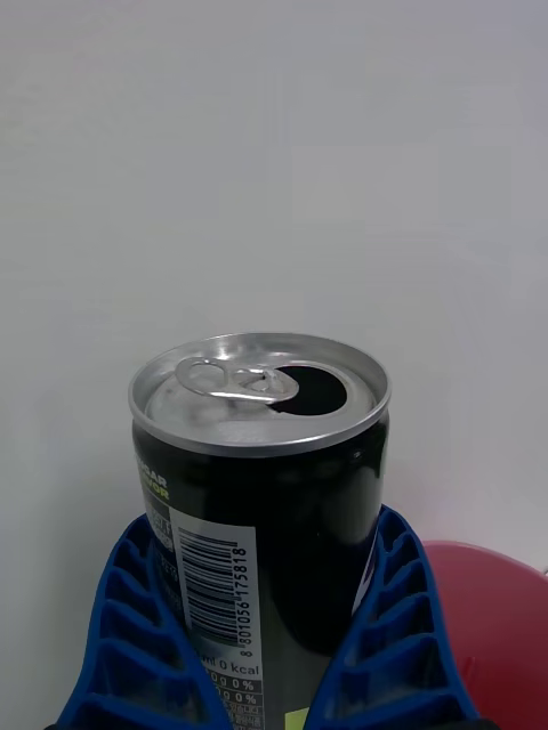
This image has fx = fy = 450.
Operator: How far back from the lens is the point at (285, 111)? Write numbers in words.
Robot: one hundred ninety-four millimetres
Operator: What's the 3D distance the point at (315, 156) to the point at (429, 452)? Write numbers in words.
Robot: two hundred forty-two millimetres
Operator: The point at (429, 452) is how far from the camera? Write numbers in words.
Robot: three hundred fifty-one millimetres
